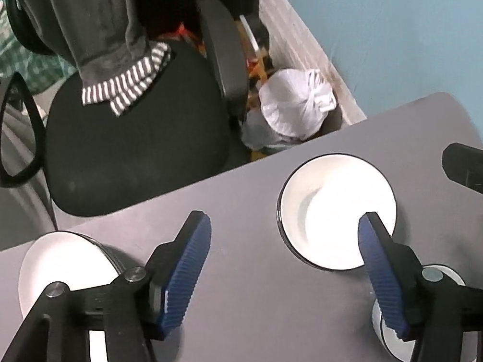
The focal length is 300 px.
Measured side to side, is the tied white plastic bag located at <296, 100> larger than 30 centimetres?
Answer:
nope
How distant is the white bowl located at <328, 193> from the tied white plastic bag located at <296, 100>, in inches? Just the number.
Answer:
18.6
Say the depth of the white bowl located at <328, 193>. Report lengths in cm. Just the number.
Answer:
32.6
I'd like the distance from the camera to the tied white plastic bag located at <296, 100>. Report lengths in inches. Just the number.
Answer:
30.3
